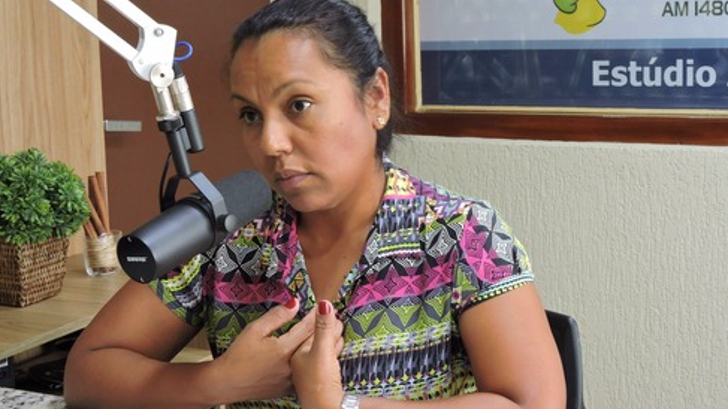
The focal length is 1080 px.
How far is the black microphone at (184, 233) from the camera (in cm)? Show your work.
Opposite edges: (122, 269), (265, 179)
Real span across the line of sight ≈ 16.0 cm
Span in pixels = √((265 - 122)² + (269 - 179)²) = 169 px
Depth = focal length · real span / span in pixels = 1080 · 16.0 / 169 = 102.2 cm
